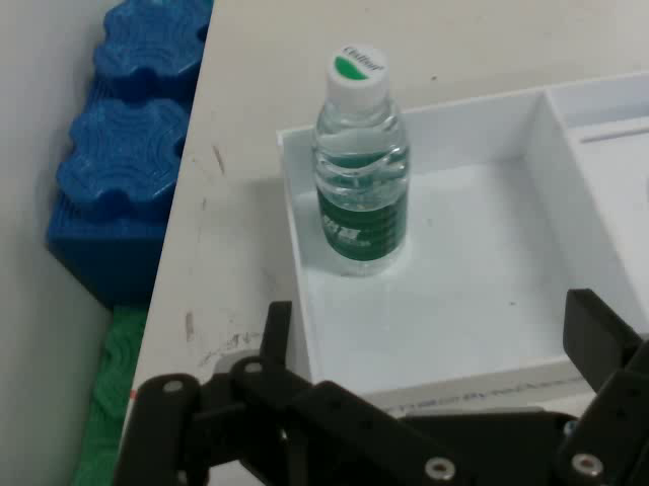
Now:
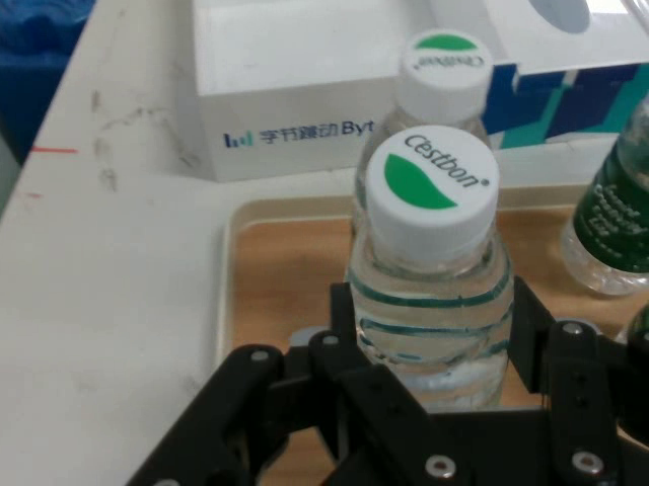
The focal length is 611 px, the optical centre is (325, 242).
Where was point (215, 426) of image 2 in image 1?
on the gripper
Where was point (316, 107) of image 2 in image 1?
[440, 389]
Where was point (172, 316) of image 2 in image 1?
out of view
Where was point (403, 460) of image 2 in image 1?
on the gripper
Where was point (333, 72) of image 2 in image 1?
[436, 278]
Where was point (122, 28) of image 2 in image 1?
[207, 225]
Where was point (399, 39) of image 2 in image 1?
[504, 229]
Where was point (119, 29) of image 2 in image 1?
[204, 227]
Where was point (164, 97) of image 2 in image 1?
[260, 318]
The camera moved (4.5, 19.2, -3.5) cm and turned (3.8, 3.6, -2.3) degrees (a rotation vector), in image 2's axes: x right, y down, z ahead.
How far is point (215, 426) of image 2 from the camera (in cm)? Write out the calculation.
In image 1: it moves with the camera, so can't triangulate
Depth by eye ~ 11.6 cm
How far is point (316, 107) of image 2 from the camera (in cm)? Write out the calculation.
In image 1: (440, 389)
Lens distortion: small
With the camera's turn undone = (440, 389) rotated by (-3.8, -3.6, 2.3) degrees = (396, 435)
Parallax in y = 435 - 107 = 328 px
Pixels from centre = 435 - 242 = 193 px
Depth = (focal length * move down - pixels from centre * move ahead) / parallax = (611 * 19.2 - 193 * (-3.5)) / 328 = (11731.2 - (-675.5)) / 328 = 12406.7 / 328 = 37.8 cm
